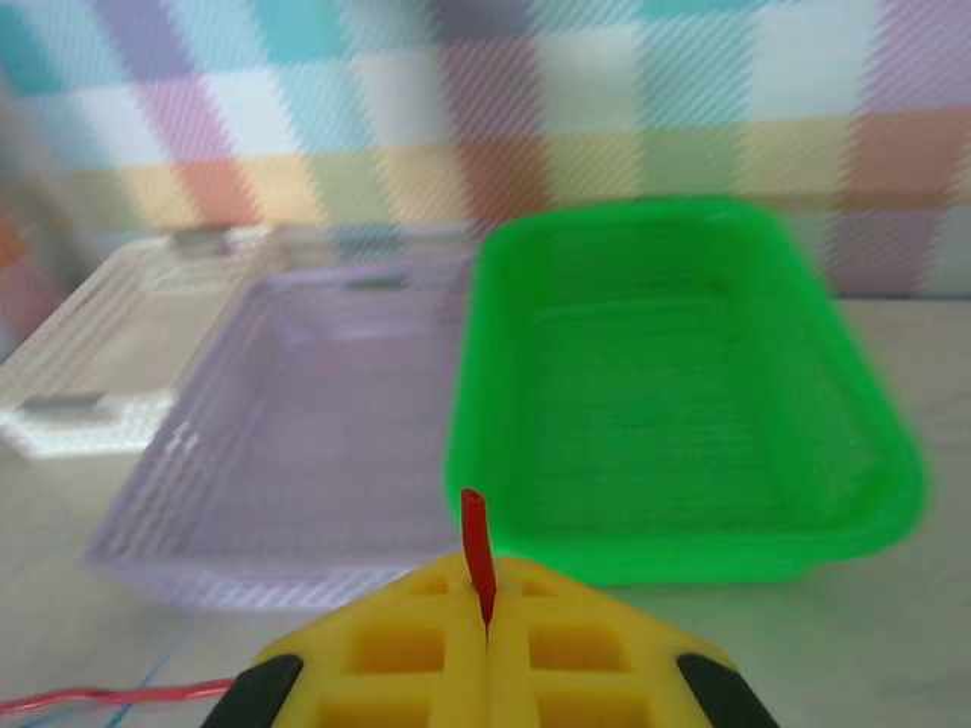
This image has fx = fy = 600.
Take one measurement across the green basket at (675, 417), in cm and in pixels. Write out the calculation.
Real size: about 26.2 cm
Edge pixels: (457, 396), (878, 386)
Apparent size = sqrt((878 - 457)^2 + (396 - 386)^2) = 421 px
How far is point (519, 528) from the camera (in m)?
0.43
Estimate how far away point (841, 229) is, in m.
0.55
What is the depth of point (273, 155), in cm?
64.9
